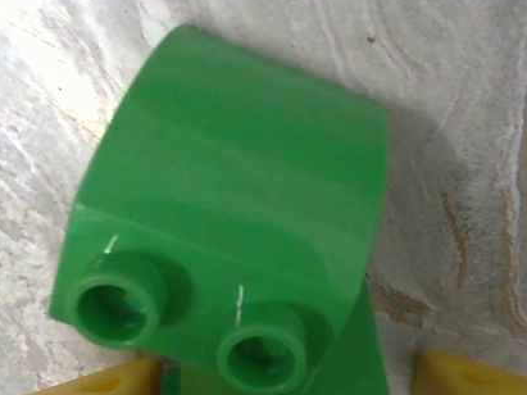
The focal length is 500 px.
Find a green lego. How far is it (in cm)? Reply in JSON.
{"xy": [222, 230], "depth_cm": 5.2}
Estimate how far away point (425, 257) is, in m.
0.084
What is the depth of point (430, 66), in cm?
7.1
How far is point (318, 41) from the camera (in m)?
0.071
